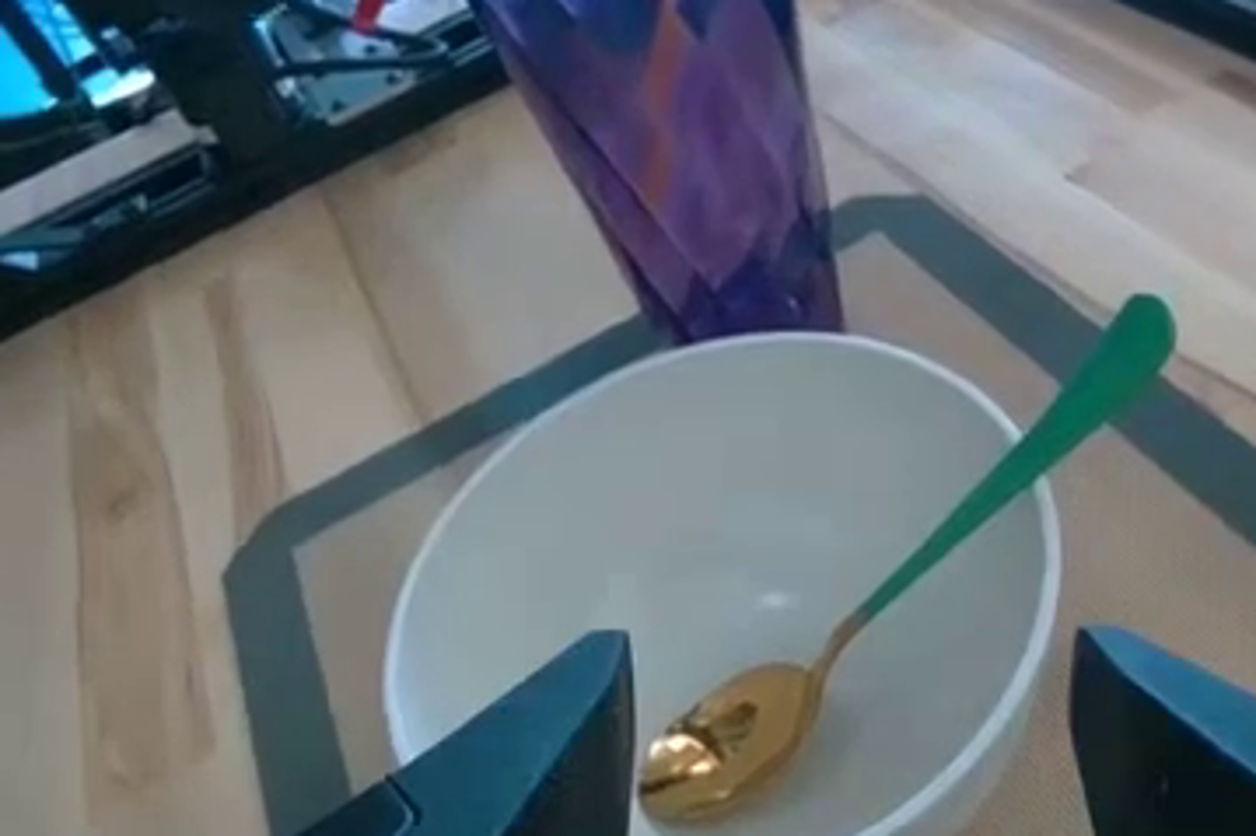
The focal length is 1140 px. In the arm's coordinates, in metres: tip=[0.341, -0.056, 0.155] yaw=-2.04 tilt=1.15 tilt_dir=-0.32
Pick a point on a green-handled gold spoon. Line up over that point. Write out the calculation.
Green-handled gold spoon: at (890, 589)
Going straight down, the gripper lands: below the picture
Error right in the picture ≈ -0.018 m
Error up in the picture ≈ 0.099 m
Picture right, in the arm's axes = (cos(yaw), sin(yaw)) = (cos(-2.04), sin(-2.04)) = (-0.452, -0.892)
Picture up, in the arm's axes = (-sin(yaw), cos(yaw)) = (0.892, -0.452)
Move = error right · picture right + error up · picture up = -0.018 · (-0.452, -0.892) + 0.099 · (0.892, -0.452) = (0.096, -0.029) m
Target = tip + move = (0.341, -0.056) + (0.096, -0.029) = (0.437, -0.085) m
Length of the move = √(0.096² + (-0.029)²) = 0.100 m
Lined up to begin with (within 0.02 m)? 0.100 ≥ 0.02, so no
